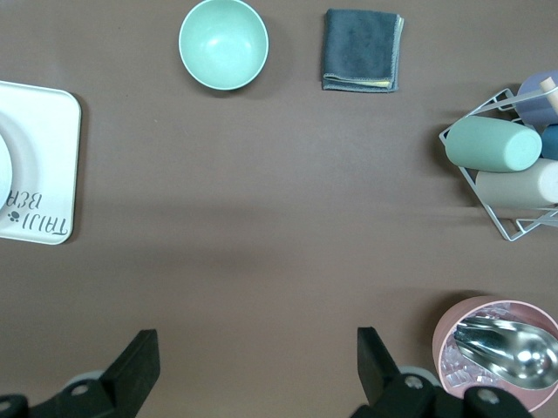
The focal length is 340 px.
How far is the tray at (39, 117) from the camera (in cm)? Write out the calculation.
Real size ≈ 26.6 cm
Edges: (40, 87), (40, 242)
Size in pixels = 242 − 87 = 155 px
Distance = focal length × real size ÷ size in pixels = 340 × 26.6 ÷ 155 = 58.3 cm
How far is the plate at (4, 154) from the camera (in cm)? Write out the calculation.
Real size ≈ 9.9 cm
Edges: (6, 144), (6, 201)
Size in pixels = 201 − 144 = 57 px
Distance = focal length × real size ÷ size in pixels = 340 × 9.9 ÷ 57 = 59.1 cm
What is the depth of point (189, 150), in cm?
57.4
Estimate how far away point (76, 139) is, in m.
0.57
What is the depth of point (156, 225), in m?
0.59
